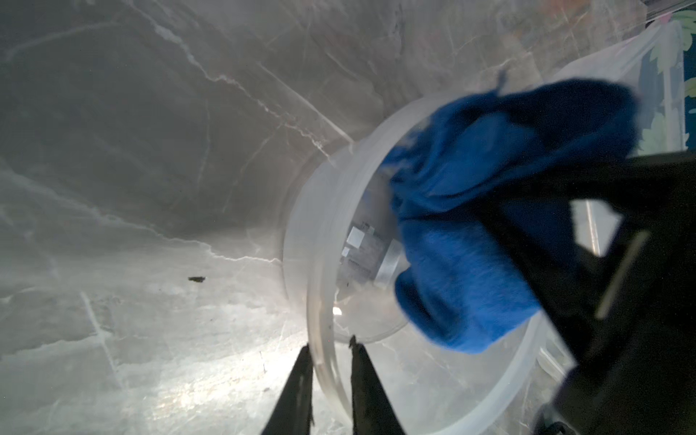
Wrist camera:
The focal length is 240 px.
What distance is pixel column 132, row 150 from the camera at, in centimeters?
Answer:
Approximately 11.6 cm
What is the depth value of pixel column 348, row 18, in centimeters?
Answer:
Approximately 15.8 cm
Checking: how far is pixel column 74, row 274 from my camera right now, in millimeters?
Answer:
Approximately 111 mm
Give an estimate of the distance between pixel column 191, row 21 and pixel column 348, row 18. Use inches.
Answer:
Approximately 3.7 in
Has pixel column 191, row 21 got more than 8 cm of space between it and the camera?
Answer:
Yes
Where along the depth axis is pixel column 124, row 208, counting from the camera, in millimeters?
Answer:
Approximately 117 mm
